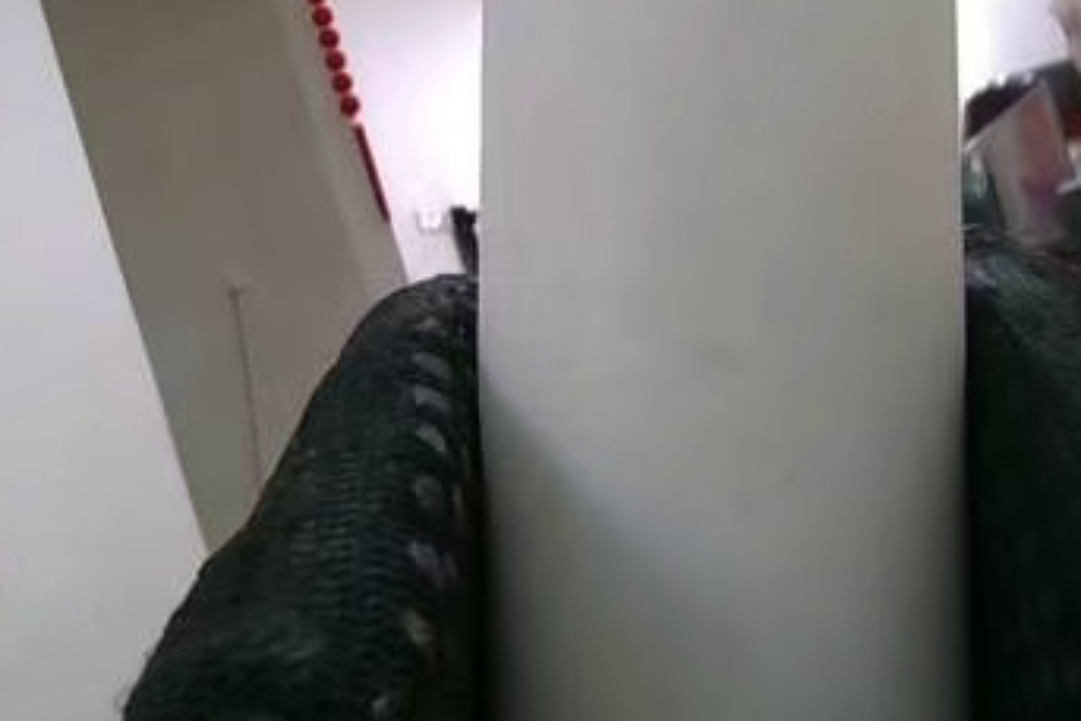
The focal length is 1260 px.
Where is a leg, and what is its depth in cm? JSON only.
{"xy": [723, 278], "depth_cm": 7.0}
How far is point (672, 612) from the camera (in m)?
0.070
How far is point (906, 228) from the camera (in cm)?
7.4
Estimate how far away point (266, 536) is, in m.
0.067
